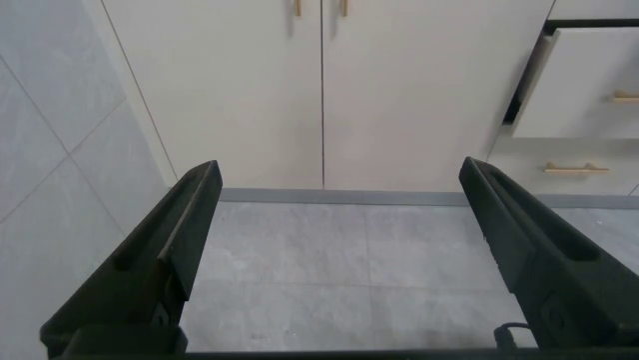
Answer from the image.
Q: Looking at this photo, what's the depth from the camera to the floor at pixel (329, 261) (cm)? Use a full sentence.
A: The depth of the floor at pixel (329, 261) is 84.4 cm.
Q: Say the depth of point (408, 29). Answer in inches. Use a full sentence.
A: The z-distance from the camera to point (408, 29) is 23.3 in.
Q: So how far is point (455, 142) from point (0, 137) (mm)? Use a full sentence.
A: The straight-line distance between point (455, 142) and point (0, 137) is 834 mm.
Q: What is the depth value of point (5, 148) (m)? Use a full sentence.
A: Point (5, 148) is at a depth of 0.455 m.
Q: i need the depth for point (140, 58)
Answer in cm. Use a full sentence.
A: Point (140, 58) lies at roughly 65.8 cm from the camera.
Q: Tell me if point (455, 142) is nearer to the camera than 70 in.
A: Yes.
